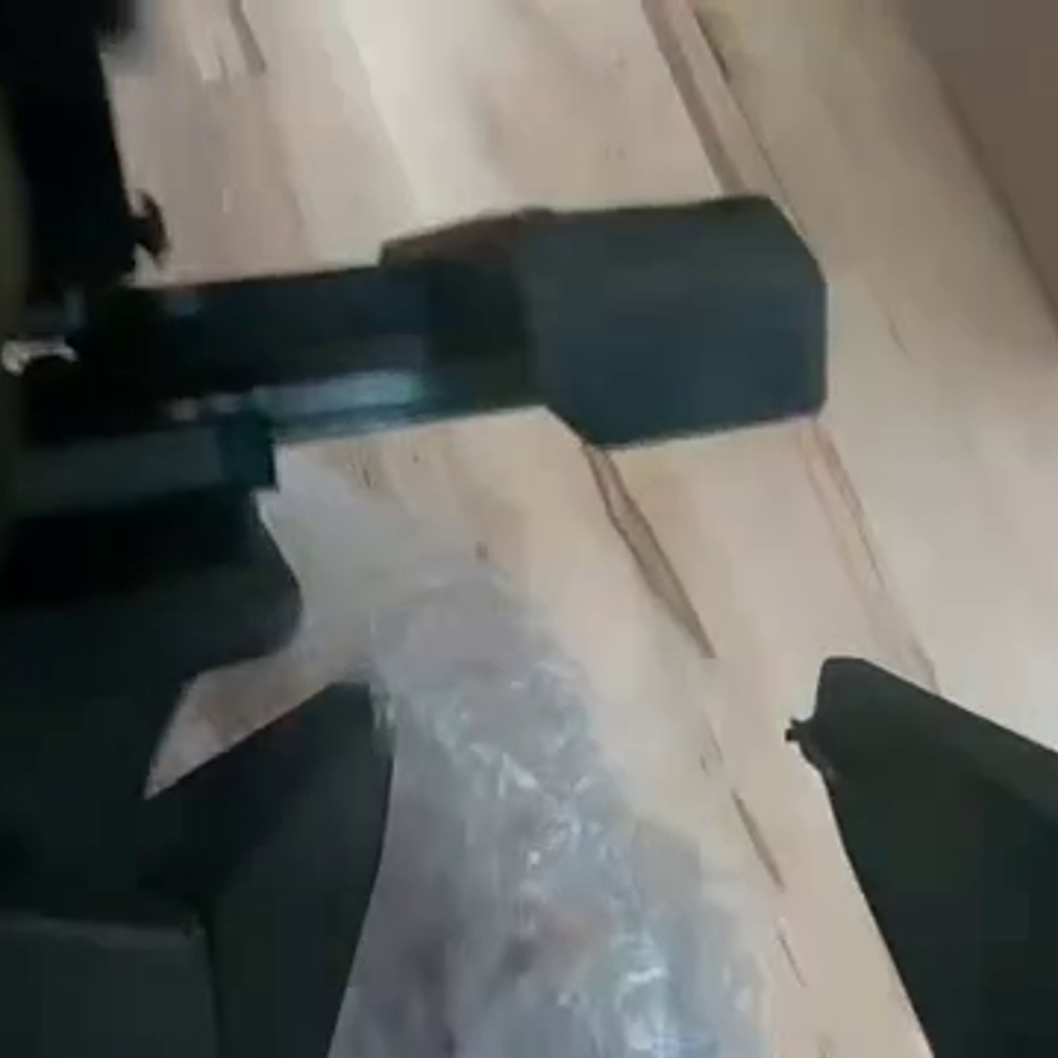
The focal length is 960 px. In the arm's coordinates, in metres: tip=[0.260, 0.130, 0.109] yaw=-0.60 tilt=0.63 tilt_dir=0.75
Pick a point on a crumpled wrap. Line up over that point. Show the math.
Crumpled wrap: at (524, 809)
Where the gripper would land: (475, 741)
Gap right in the picture: about 0.012 m
Gap up in the picture: about -0.016 m
Picture right, in the arm's axes = (cos(yaw), sin(yaw)) = (cos(-0.60), sin(-0.60)) = (0.825, -0.565)
Picture up, in the arm's axes = (-sin(yaw), cos(yaw)) = (0.565, 0.825)
Move = gap right * picture right + gap up * picture up = 0.012 * (0.825, -0.565) + (-0.016) * (0.565, 0.825) = (0.001, -0.020) m
Target = tip + move = (0.260, 0.130) + (0.001, -0.020) = (0.261, 0.110) m
Length of the move = sqrt(0.001^2 + (-0.020)^2) = 0.02002 m
Lined up already (within 0.02 m)? 0.02002 >= 0.02, so no
